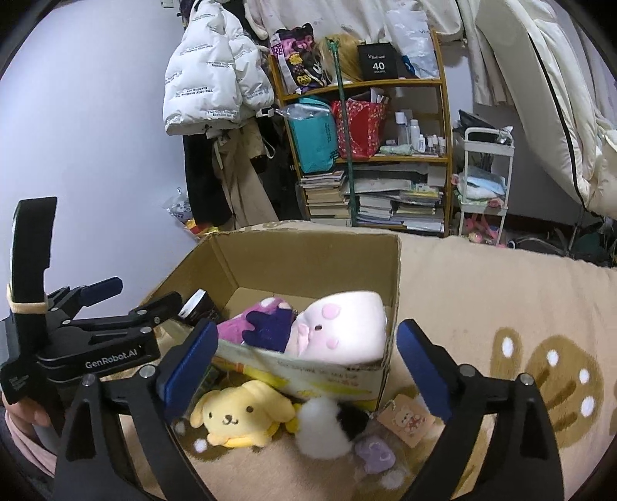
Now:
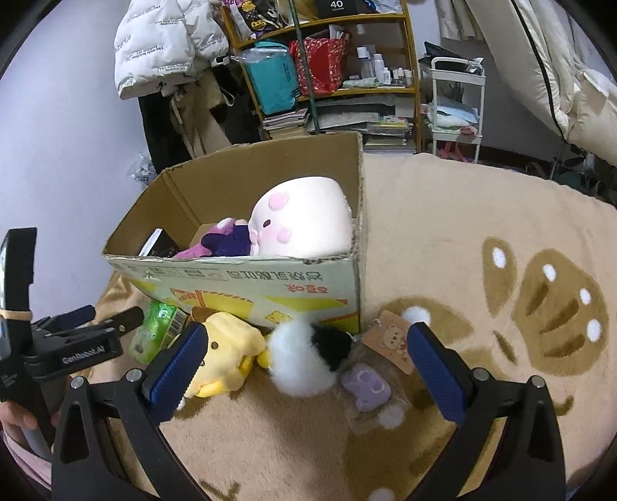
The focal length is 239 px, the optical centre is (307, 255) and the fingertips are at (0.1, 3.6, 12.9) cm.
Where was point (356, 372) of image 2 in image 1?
[368, 443]
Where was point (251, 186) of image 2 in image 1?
[295, 269]
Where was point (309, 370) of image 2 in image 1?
[329, 438]
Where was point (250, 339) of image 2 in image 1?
[282, 409]
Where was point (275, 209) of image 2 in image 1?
[327, 318]
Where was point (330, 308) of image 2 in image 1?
[356, 394]
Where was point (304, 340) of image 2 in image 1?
[330, 416]
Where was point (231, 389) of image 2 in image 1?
[255, 445]
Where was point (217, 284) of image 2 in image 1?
[262, 364]
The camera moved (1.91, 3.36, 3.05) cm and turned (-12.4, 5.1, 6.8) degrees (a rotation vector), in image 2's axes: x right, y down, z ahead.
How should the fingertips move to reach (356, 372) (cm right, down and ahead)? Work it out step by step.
In image 1: (368, 443)
Lens distortion: too large to triangulate
Estimated depth: about 16.9 cm
Right of the camera: about 3.8 cm
Down from the camera: about 9.2 cm
From the fingertips = (right, down, depth) - fingertips = (3.8, 9.2, 16.9) - (0.1, 3.6, 12.9) = (3.7, 5.6, 4.0) cm
Would closing now pinch that exact spot? no
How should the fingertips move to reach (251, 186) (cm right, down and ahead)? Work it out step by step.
In image 1: (295, 269)
Lens distortion: too large to triangulate
Estimated depth: about 26.3 cm
Right of the camera: about -6.6 cm
Down from the camera: about -8.0 cm
From the fingertips = (right, down, depth) - fingertips = (-6.6, -8.0, 26.3) - (0.1, 3.6, 12.9) = (-6.7, -11.6, 13.4) cm
Would closing now pinch that exact spot? no
